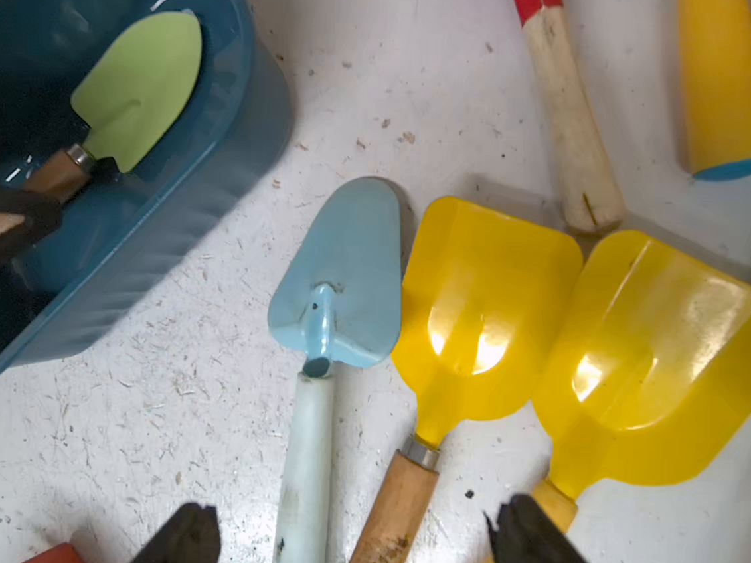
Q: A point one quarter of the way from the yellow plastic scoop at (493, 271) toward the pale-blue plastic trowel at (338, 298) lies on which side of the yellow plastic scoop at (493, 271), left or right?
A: left
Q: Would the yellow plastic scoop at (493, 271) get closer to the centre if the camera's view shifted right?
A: yes
